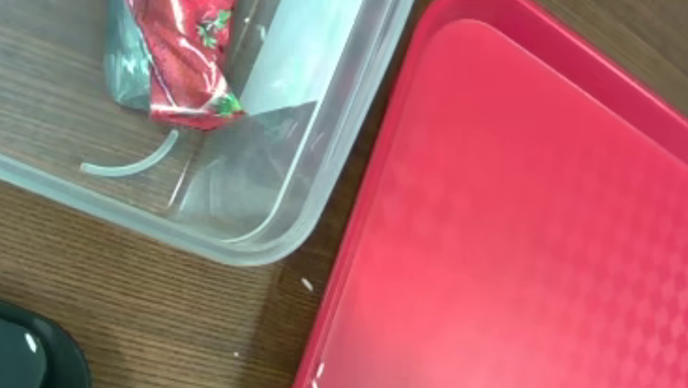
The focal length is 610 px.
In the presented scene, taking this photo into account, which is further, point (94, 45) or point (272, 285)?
point (272, 285)

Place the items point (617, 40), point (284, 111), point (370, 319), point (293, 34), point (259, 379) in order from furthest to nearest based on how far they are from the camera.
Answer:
1. point (617, 40)
2. point (370, 319)
3. point (259, 379)
4. point (293, 34)
5. point (284, 111)

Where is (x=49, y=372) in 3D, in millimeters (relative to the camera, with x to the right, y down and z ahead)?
(-104, 63, 202)

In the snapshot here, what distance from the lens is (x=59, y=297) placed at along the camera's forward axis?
20.7 centimetres

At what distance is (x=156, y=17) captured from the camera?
19.2cm

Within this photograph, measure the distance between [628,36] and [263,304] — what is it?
267 millimetres

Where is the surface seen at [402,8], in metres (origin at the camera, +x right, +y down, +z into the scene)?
(0.015, -0.048, 0.165)

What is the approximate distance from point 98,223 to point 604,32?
0.291m

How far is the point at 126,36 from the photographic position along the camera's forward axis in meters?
0.199

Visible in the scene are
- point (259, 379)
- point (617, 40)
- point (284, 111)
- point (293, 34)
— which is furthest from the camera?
point (617, 40)

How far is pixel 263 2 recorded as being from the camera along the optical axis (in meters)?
0.245

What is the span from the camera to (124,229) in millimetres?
220

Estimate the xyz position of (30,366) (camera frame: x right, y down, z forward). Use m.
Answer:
(-0.109, 0.060, 0.199)

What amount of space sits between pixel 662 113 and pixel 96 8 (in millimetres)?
301

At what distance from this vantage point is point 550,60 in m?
0.329

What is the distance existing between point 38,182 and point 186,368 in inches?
4.98

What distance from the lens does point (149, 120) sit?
0.740 feet

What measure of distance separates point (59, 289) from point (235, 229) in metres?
0.097

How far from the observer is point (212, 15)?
21.3 centimetres

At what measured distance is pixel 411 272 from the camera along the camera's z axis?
11.10 inches

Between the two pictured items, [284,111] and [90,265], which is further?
[90,265]

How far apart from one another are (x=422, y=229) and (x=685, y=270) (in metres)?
0.199
